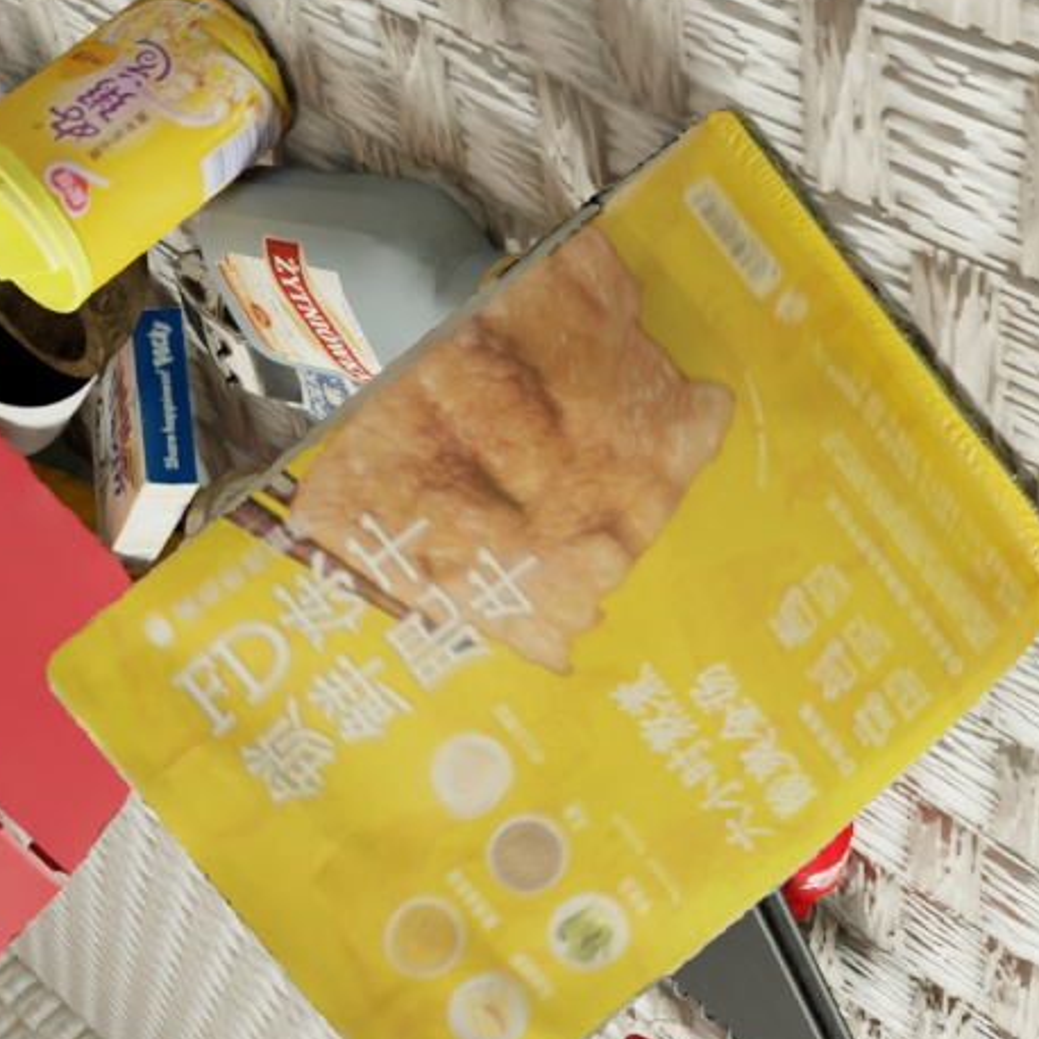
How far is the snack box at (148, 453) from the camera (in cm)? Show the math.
Opposite edges: (141, 314), (154, 560)
Real size ≈ 11.2 cm
Size in the image = √((154 − 141)² + (560 − 314)²) = 246 px
Focal length ≈ 2080 px
Distance = focal length × real size / size in the image = 2080 × 11.2 / 246 = 94.7 cm
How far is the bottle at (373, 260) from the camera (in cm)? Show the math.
Opposite edges: (197, 250), (507, 250)
Real size ≈ 10.0 cm
Size in the image = 507 − 197 = 310 px
Distance = focal length × real size / size in the image = 2080 × 10.0 / 310 = 67.1 cm
